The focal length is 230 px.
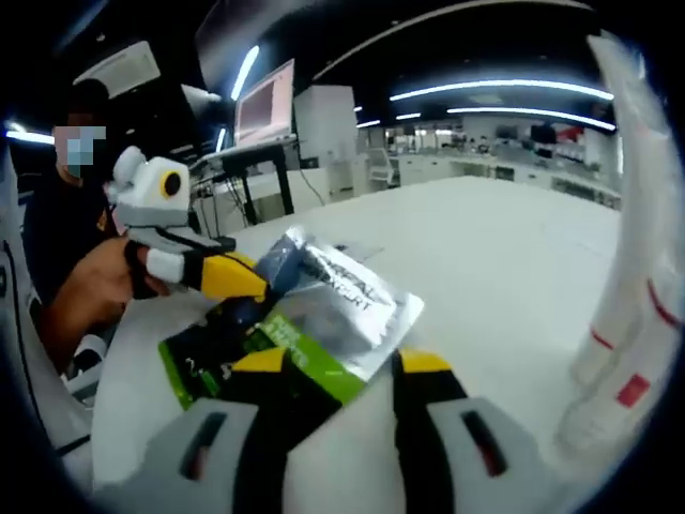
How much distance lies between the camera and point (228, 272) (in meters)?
0.149

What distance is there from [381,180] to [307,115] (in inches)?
88.42

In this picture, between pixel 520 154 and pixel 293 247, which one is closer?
pixel 293 247

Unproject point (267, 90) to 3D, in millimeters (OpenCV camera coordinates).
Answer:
(-230, -505, 531)

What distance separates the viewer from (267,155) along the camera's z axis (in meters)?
0.597

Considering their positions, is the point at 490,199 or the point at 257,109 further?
the point at 257,109

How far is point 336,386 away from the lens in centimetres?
10.8

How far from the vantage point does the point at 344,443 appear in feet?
0.276

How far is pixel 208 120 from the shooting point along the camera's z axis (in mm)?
1046

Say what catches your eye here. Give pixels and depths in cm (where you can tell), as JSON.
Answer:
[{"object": "green sachet", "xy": [258, 347]}, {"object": "silver sachet", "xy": [343, 296], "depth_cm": 15.5}]

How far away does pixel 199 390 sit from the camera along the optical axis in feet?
0.320

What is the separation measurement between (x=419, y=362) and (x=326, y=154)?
14.968 feet

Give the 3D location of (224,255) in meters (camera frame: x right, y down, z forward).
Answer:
(-0.089, 0.001, 0.155)

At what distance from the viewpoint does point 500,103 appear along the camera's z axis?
2926 mm

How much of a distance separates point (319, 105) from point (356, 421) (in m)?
4.805

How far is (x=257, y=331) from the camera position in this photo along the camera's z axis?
5.53 inches

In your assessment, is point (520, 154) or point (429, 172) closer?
point (429, 172)

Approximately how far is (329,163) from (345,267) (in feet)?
14.681
